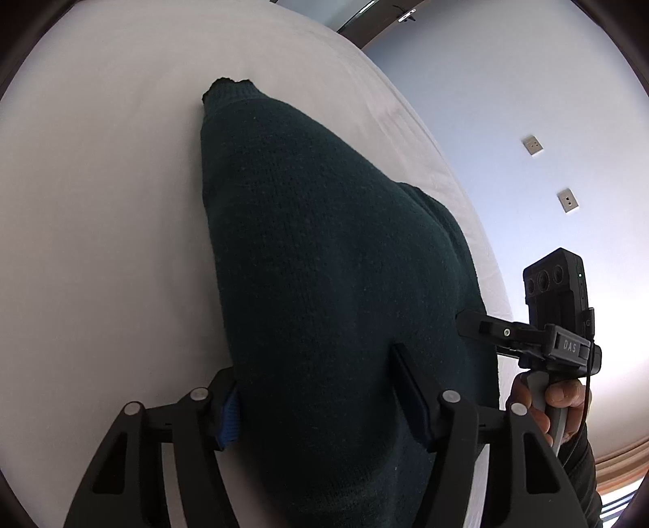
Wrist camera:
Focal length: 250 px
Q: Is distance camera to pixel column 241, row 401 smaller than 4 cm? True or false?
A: false
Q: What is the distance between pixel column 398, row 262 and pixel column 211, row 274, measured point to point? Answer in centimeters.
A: About 10.3 cm apart.
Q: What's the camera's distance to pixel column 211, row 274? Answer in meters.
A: About 0.133 m from the camera.
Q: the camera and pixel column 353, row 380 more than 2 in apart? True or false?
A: true
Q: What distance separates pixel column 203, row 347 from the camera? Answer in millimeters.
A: Estimated at 119 mm.
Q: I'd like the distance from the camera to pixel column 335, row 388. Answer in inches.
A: I'd say 3.5 in.
